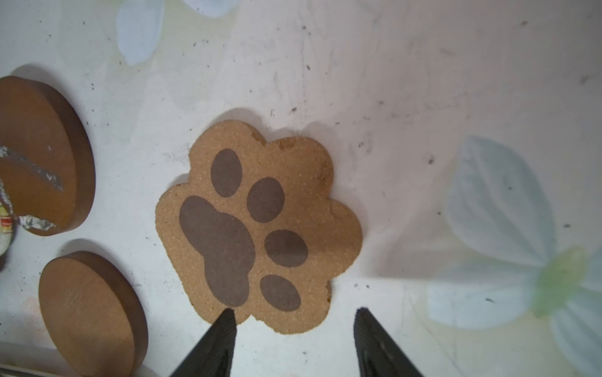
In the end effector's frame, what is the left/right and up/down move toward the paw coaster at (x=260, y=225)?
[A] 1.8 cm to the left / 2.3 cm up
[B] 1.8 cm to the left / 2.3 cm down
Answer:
A
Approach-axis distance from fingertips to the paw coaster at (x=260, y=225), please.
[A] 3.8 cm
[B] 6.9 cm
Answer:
A
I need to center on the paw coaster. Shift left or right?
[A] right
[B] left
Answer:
B
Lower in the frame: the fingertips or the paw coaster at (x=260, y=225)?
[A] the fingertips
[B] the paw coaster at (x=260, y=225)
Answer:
A
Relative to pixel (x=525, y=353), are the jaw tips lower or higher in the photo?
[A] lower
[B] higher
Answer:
B
